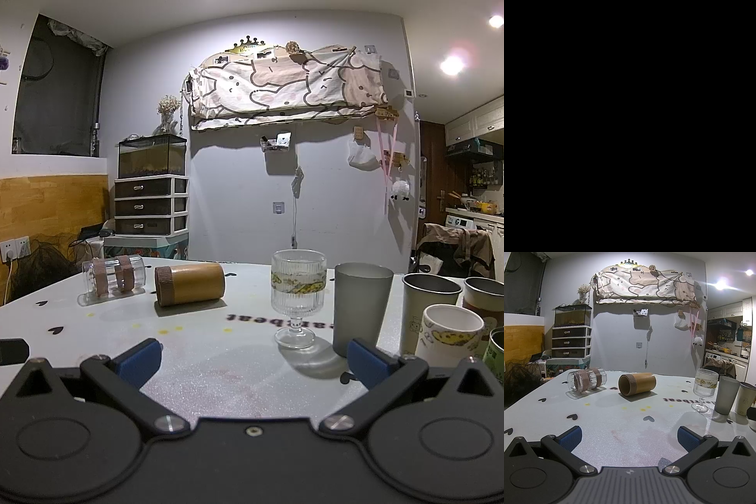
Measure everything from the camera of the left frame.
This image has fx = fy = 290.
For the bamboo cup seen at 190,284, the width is 2.8 inches.
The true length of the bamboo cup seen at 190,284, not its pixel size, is 4.9 inches.
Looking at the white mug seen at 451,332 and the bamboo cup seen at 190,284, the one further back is the bamboo cup.
